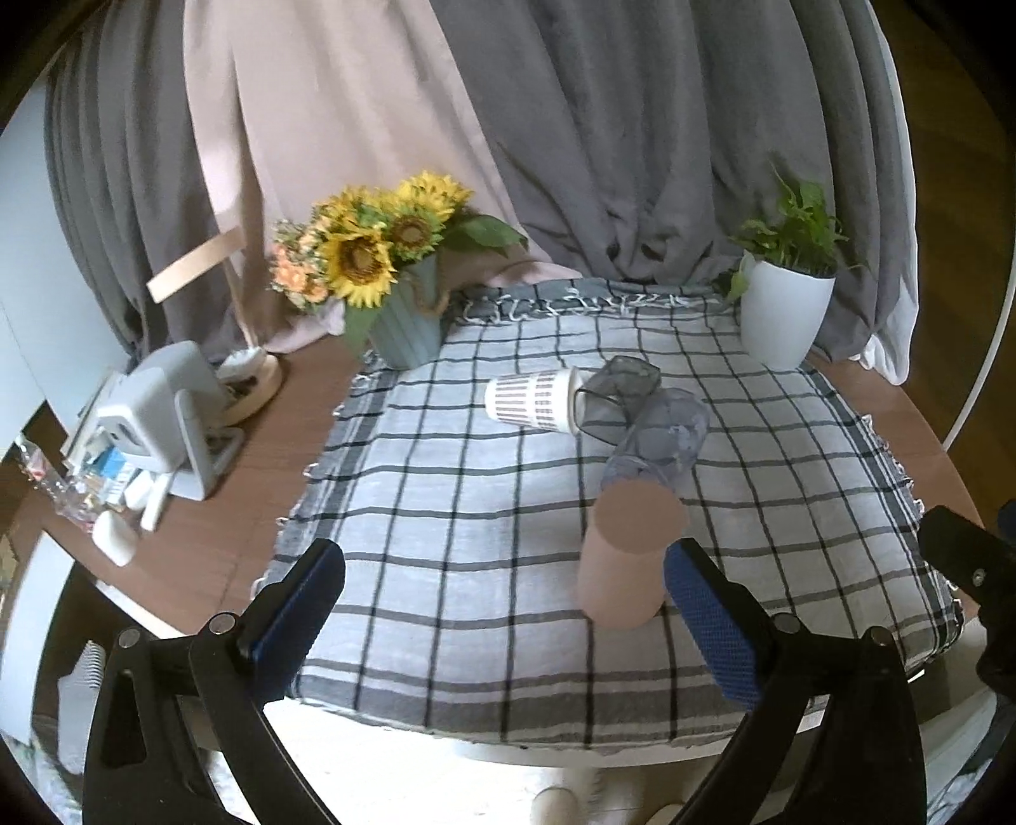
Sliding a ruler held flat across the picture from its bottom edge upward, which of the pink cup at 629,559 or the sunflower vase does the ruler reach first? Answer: the pink cup
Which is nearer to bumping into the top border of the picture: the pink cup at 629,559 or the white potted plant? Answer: the white potted plant
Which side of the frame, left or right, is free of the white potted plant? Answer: left
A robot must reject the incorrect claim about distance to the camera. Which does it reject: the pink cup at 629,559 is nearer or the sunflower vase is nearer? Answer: the sunflower vase is nearer
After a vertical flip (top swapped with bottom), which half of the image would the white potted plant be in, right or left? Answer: right
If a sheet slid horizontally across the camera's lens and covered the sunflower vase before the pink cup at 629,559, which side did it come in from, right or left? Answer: left
